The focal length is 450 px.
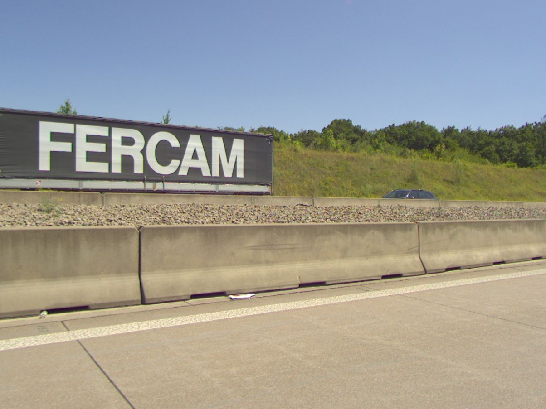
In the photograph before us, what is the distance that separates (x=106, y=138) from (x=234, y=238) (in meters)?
13.6

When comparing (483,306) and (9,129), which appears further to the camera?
(9,129)

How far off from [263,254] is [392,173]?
48.2 metres

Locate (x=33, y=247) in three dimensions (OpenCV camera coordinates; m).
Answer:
(-2.96, 0.51, 5.23)

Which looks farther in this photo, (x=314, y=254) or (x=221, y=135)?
(x=221, y=135)

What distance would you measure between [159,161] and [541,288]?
1562 cm

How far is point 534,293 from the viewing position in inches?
304

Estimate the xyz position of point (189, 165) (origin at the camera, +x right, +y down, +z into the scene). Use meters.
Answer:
(-4.01, -1.79, 21.07)

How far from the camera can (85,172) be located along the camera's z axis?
58.9 ft

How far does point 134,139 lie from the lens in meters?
19.2

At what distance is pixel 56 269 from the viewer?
5343 mm

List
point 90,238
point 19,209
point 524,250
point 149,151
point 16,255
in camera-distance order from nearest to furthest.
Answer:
point 16,255 < point 90,238 < point 19,209 < point 524,250 < point 149,151

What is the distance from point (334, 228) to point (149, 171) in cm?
1347

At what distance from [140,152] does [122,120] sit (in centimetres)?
160

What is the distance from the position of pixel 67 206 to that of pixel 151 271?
2700mm

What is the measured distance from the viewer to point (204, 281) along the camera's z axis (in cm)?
657

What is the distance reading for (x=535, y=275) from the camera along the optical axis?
9.47 meters

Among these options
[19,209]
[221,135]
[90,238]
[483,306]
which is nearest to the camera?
[90,238]

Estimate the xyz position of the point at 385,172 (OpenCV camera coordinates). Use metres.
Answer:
(12.50, -3.45, 52.26)

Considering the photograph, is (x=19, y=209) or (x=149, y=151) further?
(x=149, y=151)

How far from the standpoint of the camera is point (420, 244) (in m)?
9.77

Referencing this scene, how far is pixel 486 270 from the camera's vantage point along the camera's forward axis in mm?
9914

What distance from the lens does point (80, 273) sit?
5570 mm
